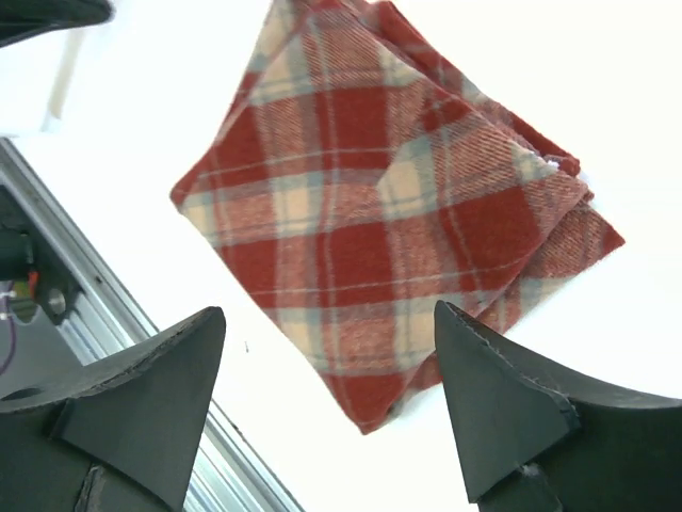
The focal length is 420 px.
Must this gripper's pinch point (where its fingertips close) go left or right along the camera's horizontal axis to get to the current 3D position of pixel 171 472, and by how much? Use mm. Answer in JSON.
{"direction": "left", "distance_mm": 37}

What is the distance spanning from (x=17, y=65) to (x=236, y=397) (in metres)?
0.450

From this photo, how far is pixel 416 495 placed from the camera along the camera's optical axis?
0.303 meters

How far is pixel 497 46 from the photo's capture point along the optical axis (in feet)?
0.795

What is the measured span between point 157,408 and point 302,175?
216 millimetres

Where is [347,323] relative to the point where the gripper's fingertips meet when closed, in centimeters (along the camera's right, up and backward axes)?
(0.8, -2.2, -11.9)

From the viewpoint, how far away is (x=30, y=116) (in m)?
0.470

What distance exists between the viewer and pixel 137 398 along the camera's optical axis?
87 millimetres

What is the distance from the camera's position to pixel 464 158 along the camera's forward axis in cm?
23.0

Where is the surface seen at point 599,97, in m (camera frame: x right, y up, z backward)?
(0.136, 0.086, -0.221)

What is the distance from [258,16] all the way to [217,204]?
147 mm

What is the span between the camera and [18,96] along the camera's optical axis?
47.1cm

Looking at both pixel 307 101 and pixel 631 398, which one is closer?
pixel 631 398

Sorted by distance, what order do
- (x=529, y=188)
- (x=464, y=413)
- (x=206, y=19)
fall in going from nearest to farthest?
(x=464, y=413), (x=529, y=188), (x=206, y=19)

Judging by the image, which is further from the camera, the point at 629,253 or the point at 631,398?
the point at 629,253

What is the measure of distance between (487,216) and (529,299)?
58 millimetres

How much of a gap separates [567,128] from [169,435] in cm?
23.9

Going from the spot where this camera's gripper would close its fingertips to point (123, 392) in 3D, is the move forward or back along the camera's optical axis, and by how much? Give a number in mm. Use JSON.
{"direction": "back", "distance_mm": 68}

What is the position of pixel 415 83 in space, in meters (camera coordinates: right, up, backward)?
(0.041, 0.101, -0.241)

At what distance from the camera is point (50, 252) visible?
48.8cm

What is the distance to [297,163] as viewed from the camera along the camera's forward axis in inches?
11.41

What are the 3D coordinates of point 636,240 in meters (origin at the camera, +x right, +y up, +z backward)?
(0.156, 0.010, -0.221)

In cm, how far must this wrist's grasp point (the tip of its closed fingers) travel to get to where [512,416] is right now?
7.9

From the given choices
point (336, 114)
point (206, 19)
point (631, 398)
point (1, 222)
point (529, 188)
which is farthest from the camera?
point (1, 222)

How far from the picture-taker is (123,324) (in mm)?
448

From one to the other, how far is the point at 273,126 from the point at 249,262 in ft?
0.339

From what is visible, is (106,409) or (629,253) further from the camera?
(629,253)
